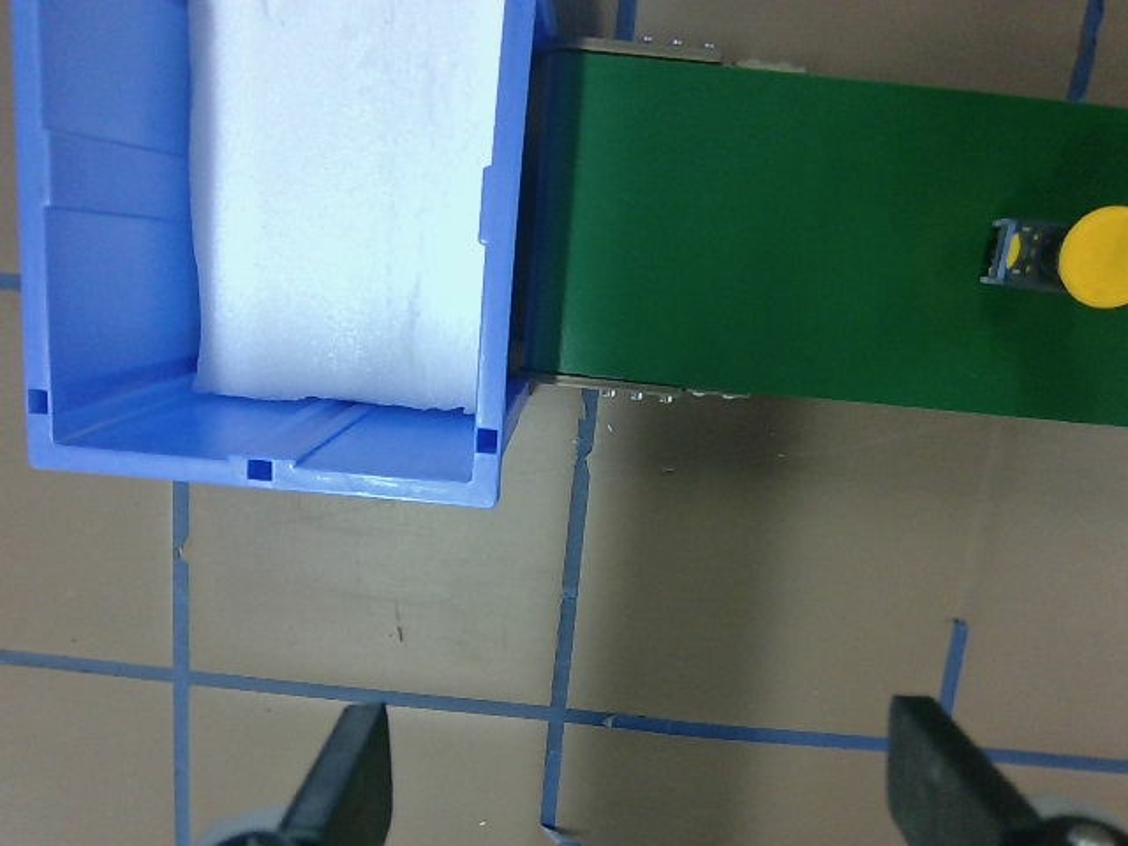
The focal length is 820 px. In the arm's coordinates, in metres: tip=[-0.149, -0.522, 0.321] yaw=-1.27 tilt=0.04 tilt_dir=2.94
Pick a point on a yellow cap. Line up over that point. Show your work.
Yellow cap: at (1095, 247)
Spot straight below the gripper: (605, 440)
Error right in the image ≈ 0.198 m
Error up in the image ≈ 0.098 m
Image right, in the arm's axes = (cos(yaw), sin(yaw)) = (cos(-1.27), sin(-1.27)) = (0.296, -0.955)
Image up, in the arm's axes = (-sin(yaw), cos(yaw)) = (0.955, 0.296)
Move = error right × image right + error up × image up = 0.198 × (0.296, -0.955) + 0.098 × (0.955, 0.296) = (0.152, -0.160) m
New position = tip + move = (-0.149, -0.522) + (0.152, -0.160) = (0.003, -0.682) m
Distance to move = √(0.152² + (-0.160)²) = 0.221 m
Already lined up (within 0.02 m)? 0.221 ≥ 0.02, so no
